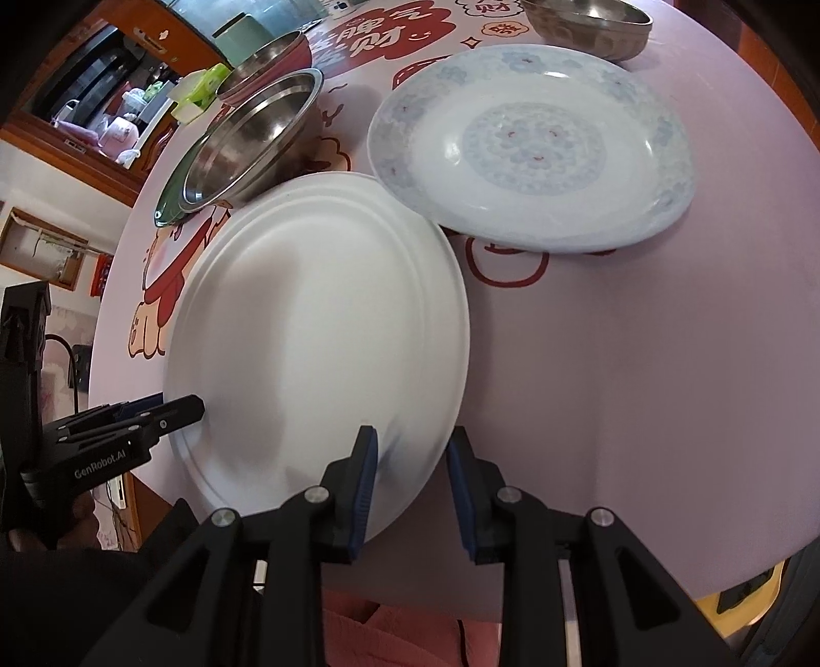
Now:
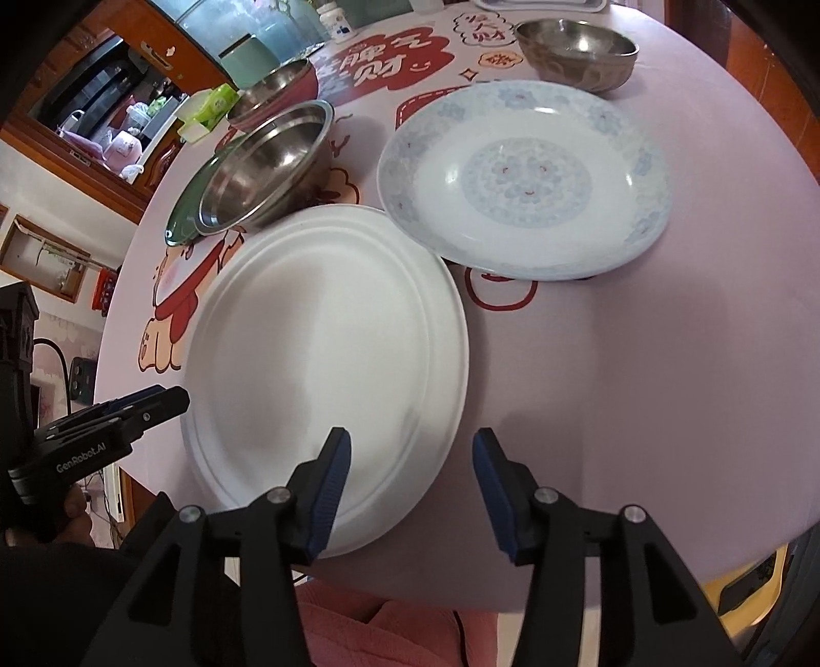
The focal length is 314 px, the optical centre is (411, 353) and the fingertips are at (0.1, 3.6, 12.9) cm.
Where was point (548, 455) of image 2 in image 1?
[558, 452]
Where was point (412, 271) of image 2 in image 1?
[407, 243]
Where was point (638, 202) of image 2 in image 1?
[659, 172]
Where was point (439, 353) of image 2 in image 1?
[436, 335]
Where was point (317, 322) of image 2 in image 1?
[303, 301]
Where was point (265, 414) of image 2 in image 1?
[251, 407]
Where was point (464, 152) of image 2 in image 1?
[465, 115]
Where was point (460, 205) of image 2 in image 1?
[461, 170]
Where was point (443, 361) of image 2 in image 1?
[440, 344]
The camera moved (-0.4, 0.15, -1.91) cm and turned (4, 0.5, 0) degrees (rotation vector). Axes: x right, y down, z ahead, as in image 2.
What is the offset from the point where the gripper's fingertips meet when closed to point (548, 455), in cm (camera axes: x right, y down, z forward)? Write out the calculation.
In image 1: (558, 452)
Lens distortion: large, but it mostly cancels out here
With the camera's turn undone = (558, 452) rotated by (-4, -0.5, 0) degrees = (558, 476)
Parallax in y = 476 − 455 = 21 px
Pixels from centre = 476 − 353 = 123 px
Depth = (focal length × move down − pixels from centre × move ahead) ÷ parallax = (314 × 0.15 − 123 × (-1.91)) ÷ 21 = (47.1 − (-234.93)) ÷ 21 = 282.03 ÷ 21 = 13.4 cm
Right of the camera ≈ 6.6 cm
Down from the camera ≈ 4.9 cm
Offset = (right, down, depth) − fingertips = (6.6, 4.9, 13.4) − (0.1, 3.6, 12.9) = (6.5, 1.3, 0.5) cm
Would closing now pinch that exact spot? no
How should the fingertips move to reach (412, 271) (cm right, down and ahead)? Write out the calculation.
In image 1: (407, 243)
Lens distortion: small
With the camera's turn undone = (407, 243) rotated by (-4, -0.5, 0) degrees = (404, 267)
Parallax in x = 404 − 412 = -8 px, too small to triangulate
Depth by eye ≈ 16.0 cm
Right of the camera = (x − centre x) × depth ÷ focal length = (412 − 411) × 16.0 ÷ 314 = 0.1 cm
Down from the camera = (y − centre y) × depth ÷ focal length = (271 − 353) × 16.0 ÷ 314 = -4.2 cm
Offset = (right, down, depth) − fingertips = (0.1, -4.2, 16.0) − (0.1, 3.6, 12.9) = (0.0, -7.8, 3.1) cm
Would closing now pinch that exact spot? no
